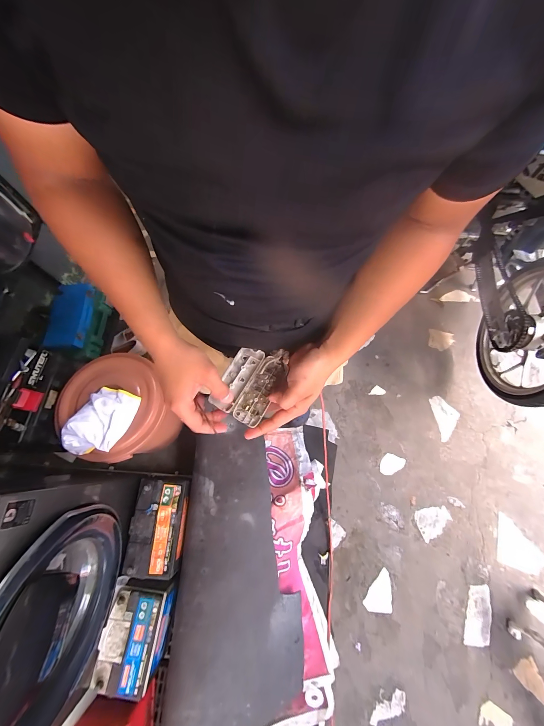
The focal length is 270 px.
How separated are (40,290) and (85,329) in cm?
39.2

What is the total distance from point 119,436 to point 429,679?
54.33 inches

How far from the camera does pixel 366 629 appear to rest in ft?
3.281

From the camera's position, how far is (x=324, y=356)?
0.380m

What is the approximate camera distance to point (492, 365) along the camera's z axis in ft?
3.720

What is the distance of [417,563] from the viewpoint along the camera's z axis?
3.514 ft

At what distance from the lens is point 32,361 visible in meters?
0.902

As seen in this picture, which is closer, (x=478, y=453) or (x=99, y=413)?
(x=99, y=413)

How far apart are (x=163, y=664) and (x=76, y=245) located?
139.0 cm

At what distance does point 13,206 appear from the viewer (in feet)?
2.491

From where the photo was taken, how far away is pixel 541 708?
900 mm

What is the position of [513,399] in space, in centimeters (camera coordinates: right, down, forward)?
(90.3, 13.8, 99.2)

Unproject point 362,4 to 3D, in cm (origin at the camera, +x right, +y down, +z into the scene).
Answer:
(4.5, -17.7, 13.1)

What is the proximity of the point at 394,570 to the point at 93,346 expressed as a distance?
5.149 ft

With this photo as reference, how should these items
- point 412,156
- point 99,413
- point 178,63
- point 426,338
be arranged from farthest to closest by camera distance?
point 426,338 > point 99,413 > point 412,156 > point 178,63

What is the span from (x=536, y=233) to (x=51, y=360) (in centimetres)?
195.2

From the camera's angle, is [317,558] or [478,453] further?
[478,453]

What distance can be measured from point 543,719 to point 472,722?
230 mm

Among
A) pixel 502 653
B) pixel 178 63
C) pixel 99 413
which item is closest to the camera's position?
pixel 178 63

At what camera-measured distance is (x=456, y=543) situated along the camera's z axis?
1.088 metres

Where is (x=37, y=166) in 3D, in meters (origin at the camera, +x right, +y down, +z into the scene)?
(-0.233, -0.196, 0.264)

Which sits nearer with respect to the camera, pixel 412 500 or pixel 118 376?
pixel 118 376

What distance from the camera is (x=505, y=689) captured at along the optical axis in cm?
92.1
